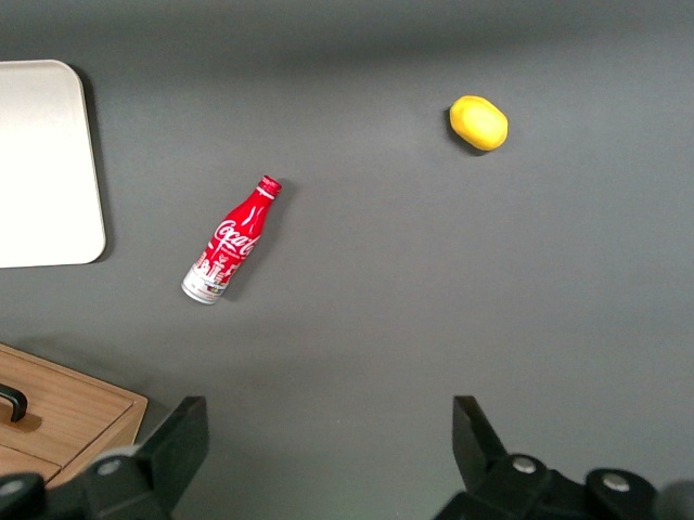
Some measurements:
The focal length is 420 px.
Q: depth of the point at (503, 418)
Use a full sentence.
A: The range from the camera to the point at (503, 418) is 64.1 cm.
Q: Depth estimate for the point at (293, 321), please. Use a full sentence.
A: The distance between the camera and the point at (293, 321) comes out to 60.9 cm.
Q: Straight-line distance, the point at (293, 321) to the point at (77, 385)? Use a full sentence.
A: Measured in 3D, the distance from the point at (293, 321) to the point at (77, 385) is 32.1 cm.
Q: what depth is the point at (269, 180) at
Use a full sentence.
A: The point at (269, 180) is at a depth of 54.9 cm.
